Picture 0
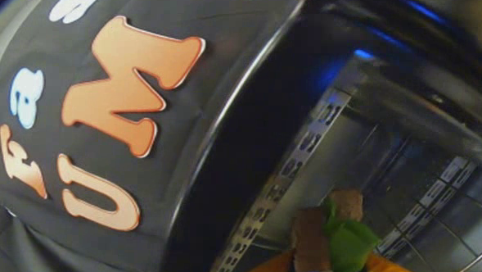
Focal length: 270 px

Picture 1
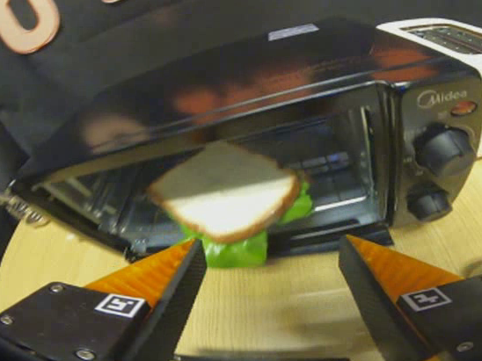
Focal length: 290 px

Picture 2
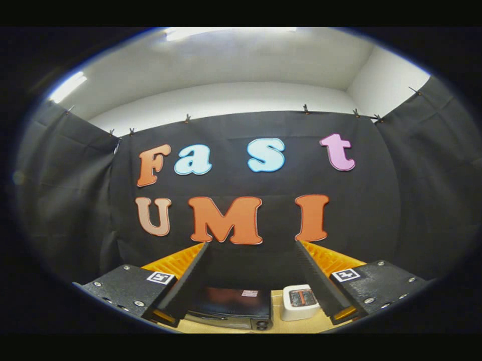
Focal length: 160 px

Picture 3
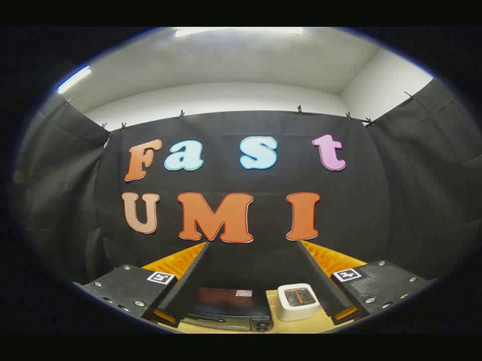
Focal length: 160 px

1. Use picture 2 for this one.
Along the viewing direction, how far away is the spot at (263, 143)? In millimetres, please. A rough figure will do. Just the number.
772
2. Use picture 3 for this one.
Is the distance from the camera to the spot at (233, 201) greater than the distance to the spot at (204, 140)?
No.
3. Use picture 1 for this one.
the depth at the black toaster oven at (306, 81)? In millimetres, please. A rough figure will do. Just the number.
156
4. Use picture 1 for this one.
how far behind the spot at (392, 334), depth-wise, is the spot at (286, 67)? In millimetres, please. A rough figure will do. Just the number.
112
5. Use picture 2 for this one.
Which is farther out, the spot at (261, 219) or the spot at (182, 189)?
spot at (182, 189)
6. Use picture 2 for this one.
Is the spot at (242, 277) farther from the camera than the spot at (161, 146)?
No.
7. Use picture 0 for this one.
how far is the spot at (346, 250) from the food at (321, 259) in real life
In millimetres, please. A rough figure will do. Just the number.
13
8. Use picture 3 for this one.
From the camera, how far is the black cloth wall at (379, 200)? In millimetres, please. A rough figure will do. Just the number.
646
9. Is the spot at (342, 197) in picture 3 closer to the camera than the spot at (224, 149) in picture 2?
Yes.
